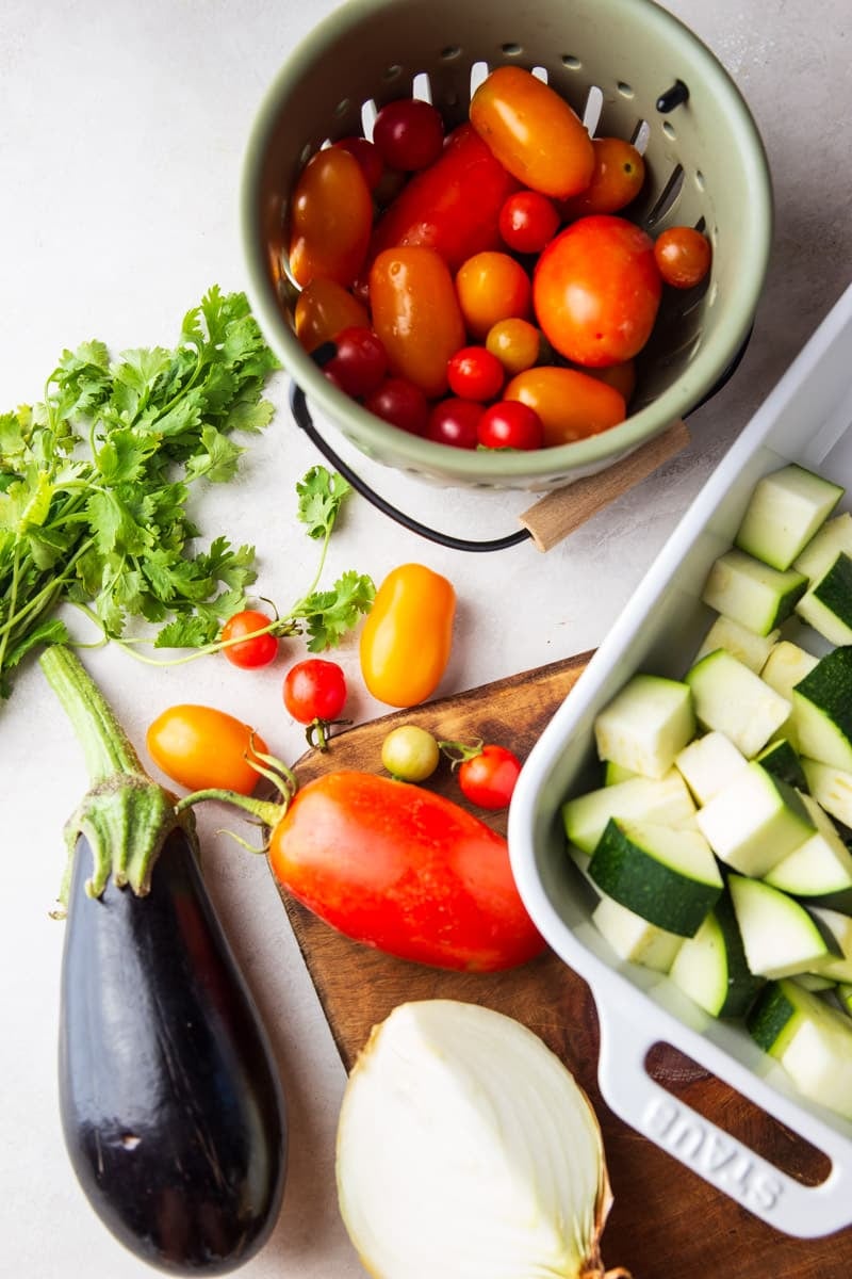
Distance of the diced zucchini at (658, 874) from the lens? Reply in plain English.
Its depth is about 54.5 centimeters.
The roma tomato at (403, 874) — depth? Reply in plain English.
58.6 centimeters or so.
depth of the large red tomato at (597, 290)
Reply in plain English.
It's about 56.7 centimeters away.
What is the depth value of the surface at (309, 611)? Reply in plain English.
I'd estimate 63.7 centimeters.
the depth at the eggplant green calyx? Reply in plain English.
Approximately 61.1 centimeters.
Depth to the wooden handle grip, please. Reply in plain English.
Looks like 61.4 centimeters.
